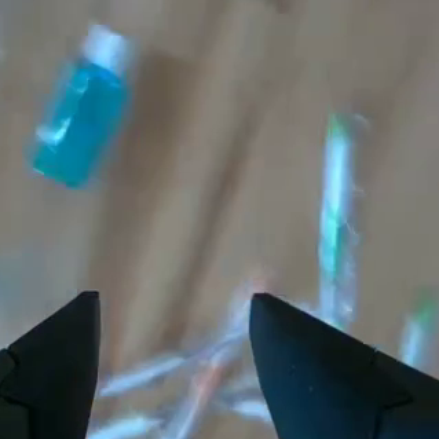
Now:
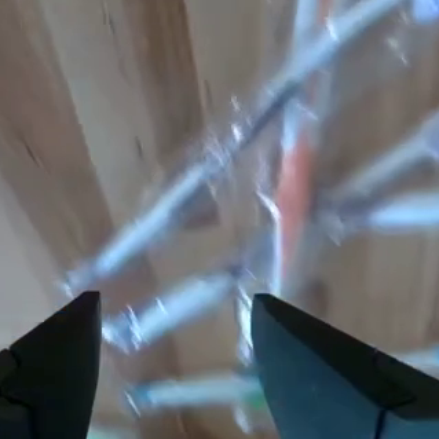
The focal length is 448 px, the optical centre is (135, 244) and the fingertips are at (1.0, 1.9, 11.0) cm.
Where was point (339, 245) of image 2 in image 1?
[220, 417]
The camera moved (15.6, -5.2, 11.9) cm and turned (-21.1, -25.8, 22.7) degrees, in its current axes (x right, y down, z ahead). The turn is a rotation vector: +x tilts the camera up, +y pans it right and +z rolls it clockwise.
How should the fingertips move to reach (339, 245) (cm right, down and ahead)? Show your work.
Same point in image 1: (220, 417)
Lens distortion: small
With the camera's turn undone = (220, 417) rotated by (21.1, 25.8, -22.7) degrees = (492, 166)
Shift in x = 492 - 339 = 153 px
Pixels from centre = 492 - 135 = 357 px
Depth = (focal length * move right - pixels from centre * move ahead) / shift = (448 * 15.6 - 357 * 11.9) / 153 = (6988.8 - 4248.3) / 153 = 2740.5 / 153 = 17.9 cm
Right of the camera = (x - centre x) * depth / focal length = (339 - 135) * 17.9 / 448 = 8.2 cm
Down from the camera = (y - centre y) * depth / focal length = (245 - 244) * 17.9 / 448 = 0.0 cm
From the fingertips = (right, down, depth) - fingertips = (8.2, 0.0, 17.9) - (1.0, 1.9, 11.0) = (7.2, -1.9, 6.9) cm
Would the fingertips close on that exact spot? no
